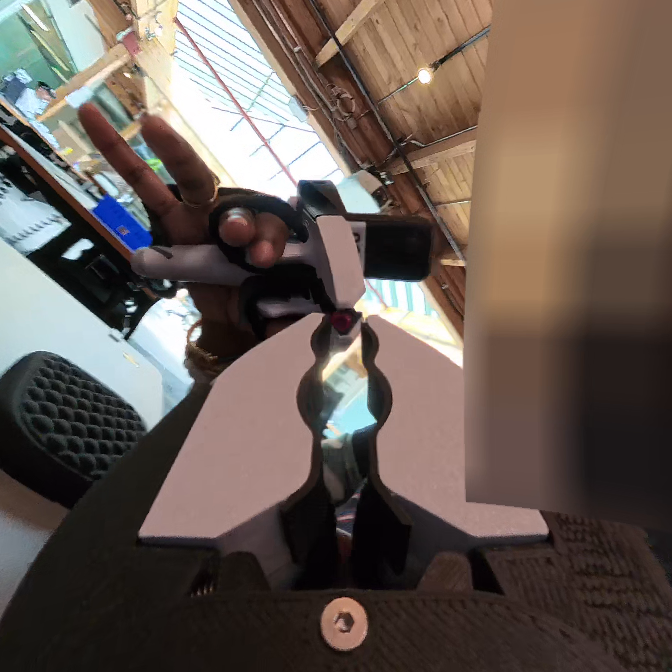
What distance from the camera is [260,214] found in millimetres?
186

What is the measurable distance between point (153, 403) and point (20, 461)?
31.7 cm

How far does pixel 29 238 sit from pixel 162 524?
12.178 ft

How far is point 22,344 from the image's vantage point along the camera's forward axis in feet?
1.249

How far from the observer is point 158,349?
4.526 m

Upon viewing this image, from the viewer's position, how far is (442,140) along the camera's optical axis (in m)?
3.675

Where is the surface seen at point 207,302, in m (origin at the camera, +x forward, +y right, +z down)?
(0.247, -0.078, -0.020)

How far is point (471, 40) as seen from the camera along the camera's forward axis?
281.6cm

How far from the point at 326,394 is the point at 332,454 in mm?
3421

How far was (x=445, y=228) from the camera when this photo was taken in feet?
13.884

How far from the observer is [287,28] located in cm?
381.9

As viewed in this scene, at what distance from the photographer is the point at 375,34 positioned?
3.511 metres

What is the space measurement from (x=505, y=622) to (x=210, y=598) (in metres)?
0.037

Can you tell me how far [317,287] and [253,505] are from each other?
14.9cm

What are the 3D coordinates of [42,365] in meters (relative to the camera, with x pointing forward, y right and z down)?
(0.328, -0.234, 0.024)

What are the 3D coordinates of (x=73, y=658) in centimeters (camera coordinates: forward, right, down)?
(4.9, -3.2, 4.0)

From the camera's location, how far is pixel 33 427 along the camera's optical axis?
0.248 meters

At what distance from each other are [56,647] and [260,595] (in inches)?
1.03
